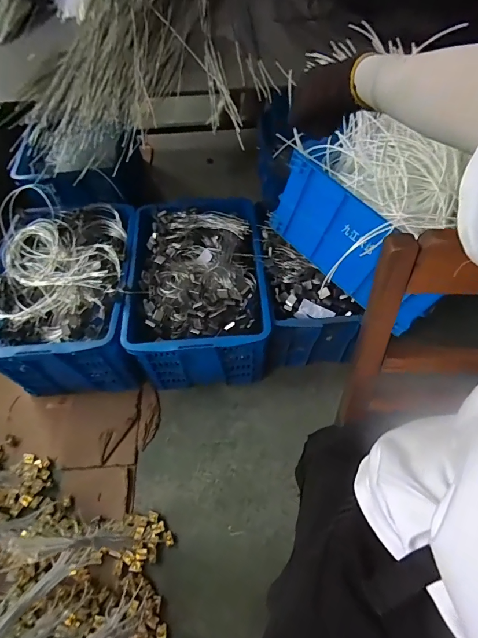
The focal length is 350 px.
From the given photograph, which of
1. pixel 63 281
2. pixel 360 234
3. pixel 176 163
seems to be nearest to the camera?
pixel 360 234

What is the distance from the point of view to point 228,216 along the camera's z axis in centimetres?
125.0

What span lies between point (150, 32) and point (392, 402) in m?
1.318

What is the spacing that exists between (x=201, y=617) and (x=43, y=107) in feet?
4.748

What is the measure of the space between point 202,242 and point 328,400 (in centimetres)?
71.5

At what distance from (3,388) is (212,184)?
5.108 feet

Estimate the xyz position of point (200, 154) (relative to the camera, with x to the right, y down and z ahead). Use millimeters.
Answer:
(-225, -959, 2061)

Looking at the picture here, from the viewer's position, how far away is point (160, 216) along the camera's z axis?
125.8cm

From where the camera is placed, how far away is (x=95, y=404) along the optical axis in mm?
1280

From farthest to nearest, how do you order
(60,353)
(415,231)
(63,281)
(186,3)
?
(186,3) → (63,281) → (60,353) → (415,231)

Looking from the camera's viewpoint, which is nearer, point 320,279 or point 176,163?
point 320,279

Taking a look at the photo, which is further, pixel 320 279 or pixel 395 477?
pixel 320 279

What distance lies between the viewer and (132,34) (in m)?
1.119

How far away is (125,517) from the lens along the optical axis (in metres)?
1.114

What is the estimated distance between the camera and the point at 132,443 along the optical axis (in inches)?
48.23

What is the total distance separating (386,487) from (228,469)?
0.911 meters

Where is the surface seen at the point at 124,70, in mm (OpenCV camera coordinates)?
(-324, -705, 1000)

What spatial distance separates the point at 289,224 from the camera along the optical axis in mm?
1086

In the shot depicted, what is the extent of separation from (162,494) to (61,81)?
4.167ft

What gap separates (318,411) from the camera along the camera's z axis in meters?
1.224

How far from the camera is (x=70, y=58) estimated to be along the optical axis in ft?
3.456

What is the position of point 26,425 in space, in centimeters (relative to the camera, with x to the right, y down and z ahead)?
(-77.9, 39.1, 129.1)
